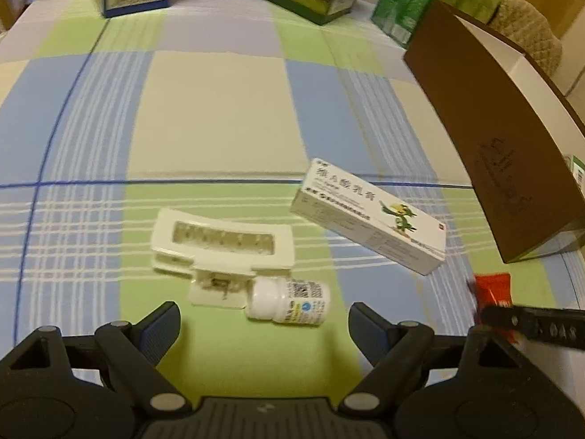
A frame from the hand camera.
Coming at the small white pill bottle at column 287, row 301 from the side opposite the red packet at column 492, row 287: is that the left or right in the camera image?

Left

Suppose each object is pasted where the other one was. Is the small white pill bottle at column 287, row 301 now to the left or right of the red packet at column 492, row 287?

Right

